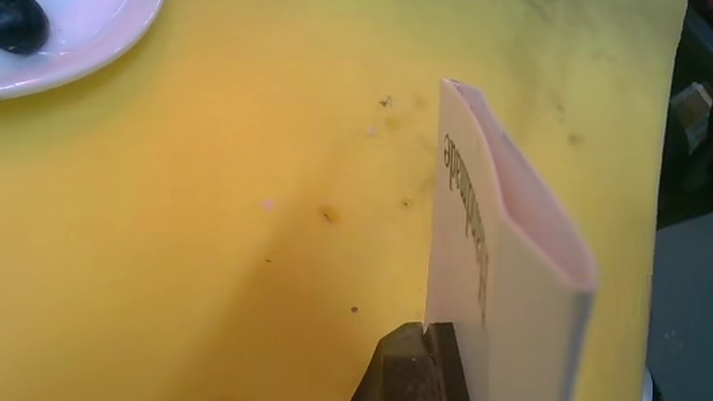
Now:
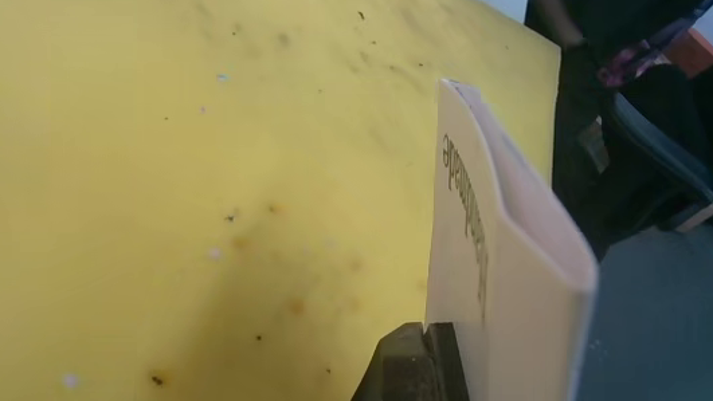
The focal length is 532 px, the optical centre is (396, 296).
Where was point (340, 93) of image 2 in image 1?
[475, 13]
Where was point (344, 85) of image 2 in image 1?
[479, 6]
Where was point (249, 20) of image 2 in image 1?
out of view
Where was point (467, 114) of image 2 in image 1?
on the gripper
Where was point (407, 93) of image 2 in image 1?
[535, 21]
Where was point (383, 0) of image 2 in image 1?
out of view
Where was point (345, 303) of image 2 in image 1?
hidden
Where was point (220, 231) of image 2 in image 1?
[373, 111]
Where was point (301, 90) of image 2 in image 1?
[441, 6]
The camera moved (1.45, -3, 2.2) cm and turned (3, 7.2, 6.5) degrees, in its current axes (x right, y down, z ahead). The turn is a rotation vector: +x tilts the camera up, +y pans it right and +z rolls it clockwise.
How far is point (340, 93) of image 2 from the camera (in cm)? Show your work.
Match in image 1: (475, 13)
Lens distortion: small
Without the rotation = (475, 13) rotated by (-3, -7.2, -6.5) degrees = (377, 46)
Shift in y = 46 − 93 = -47 px
Pixels from centre = 46 − 296 = -250 px
Depth = (focal length × move down − pixels from centre × move ahead) ÷ shift = (532 × (-3) − (-250) × 2.2) ÷ (-47) = (-1596 − (-550)) ÷ (-47) = -1046 ÷ (-47) = 22.3 cm
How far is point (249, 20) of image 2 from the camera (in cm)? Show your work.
Match in image 1: out of view, so can't triangulate
Depth by eye ≈ 20.7 cm
